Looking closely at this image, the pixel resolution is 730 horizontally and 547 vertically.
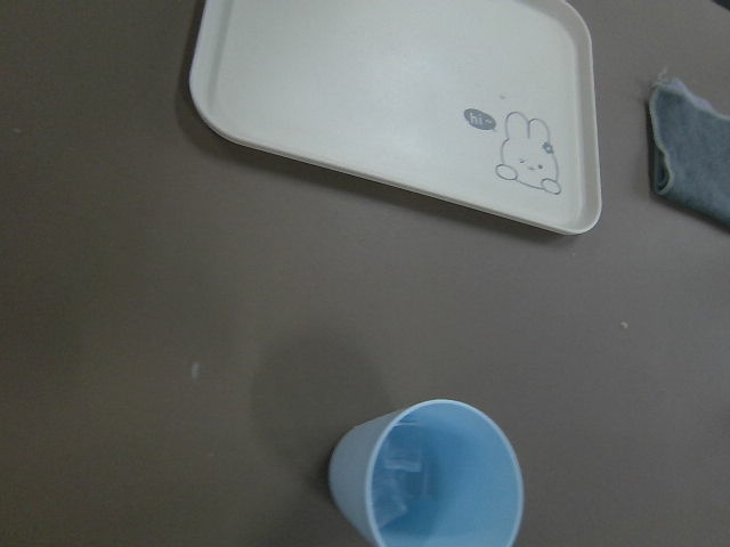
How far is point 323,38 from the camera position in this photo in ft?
1.186

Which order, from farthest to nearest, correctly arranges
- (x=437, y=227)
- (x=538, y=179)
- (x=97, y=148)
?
(x=538, y=179), (x=437, y=227), (x=97, y=148)

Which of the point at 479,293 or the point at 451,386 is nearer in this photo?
the point at 451,386

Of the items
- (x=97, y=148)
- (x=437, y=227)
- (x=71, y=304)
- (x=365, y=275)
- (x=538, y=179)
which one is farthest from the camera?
(x=538, y=179)

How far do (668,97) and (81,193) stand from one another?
487mm

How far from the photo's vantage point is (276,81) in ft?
1.114

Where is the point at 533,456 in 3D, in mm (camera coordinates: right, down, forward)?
(109, 117, 346)

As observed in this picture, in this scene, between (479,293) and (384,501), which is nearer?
(384,501)

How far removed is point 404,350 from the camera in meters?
0.329

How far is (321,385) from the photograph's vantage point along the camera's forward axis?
11.93 inches

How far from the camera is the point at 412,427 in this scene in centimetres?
29.3

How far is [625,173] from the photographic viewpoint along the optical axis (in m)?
0.449

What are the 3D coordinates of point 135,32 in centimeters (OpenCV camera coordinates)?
(-13.6, -14.4, 31.2)

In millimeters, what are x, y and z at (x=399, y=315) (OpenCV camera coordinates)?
(22, 24, 334)

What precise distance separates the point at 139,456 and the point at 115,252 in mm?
105

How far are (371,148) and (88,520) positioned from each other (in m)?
0.263

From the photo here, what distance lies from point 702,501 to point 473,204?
280 millimetres

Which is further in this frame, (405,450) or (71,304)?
(405,450)

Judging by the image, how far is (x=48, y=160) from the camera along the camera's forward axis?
277 millimetres

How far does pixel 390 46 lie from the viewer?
1.257 ft

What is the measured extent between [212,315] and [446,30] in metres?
0.282

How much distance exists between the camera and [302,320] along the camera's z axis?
0.309 metres

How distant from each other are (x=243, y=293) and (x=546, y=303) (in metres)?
0.216
